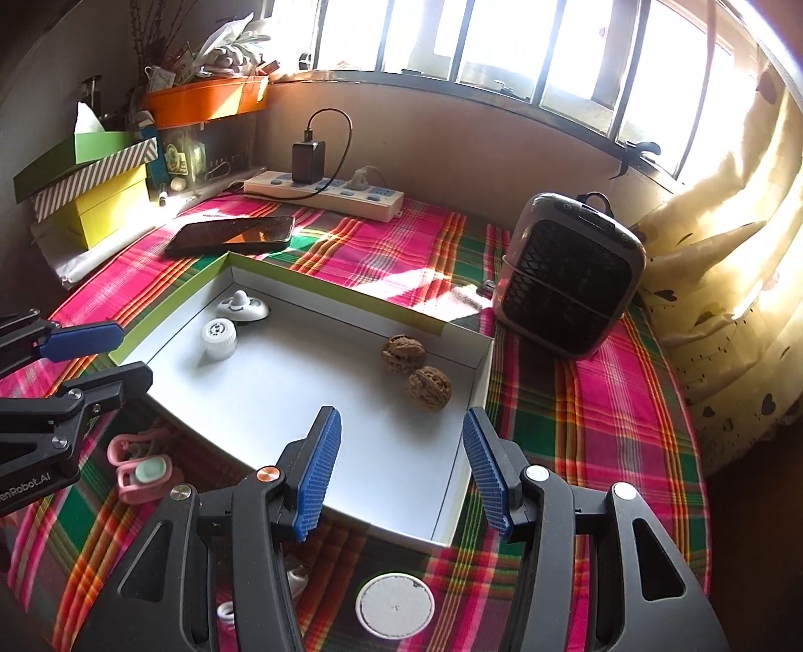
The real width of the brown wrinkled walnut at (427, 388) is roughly 2.9 centimeters.
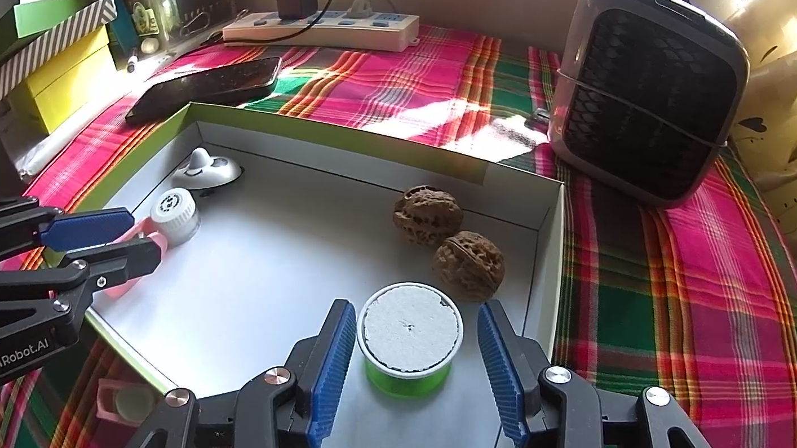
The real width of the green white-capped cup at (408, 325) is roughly 3.2 centimeters.
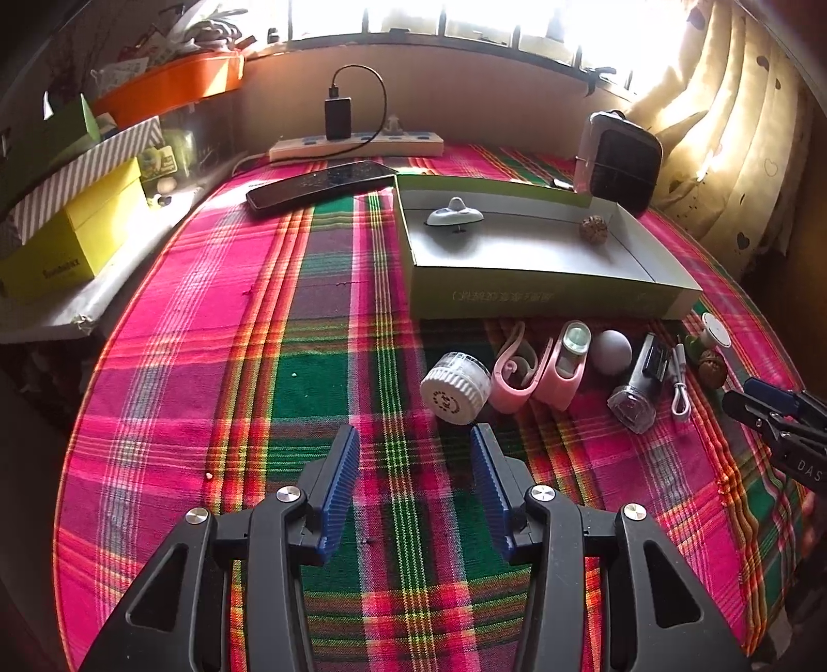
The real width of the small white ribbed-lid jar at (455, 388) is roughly 2.5 centimeters.
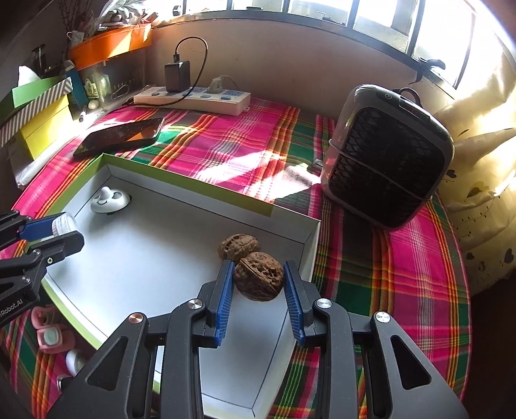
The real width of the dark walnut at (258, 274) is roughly 2.8 centimeters.
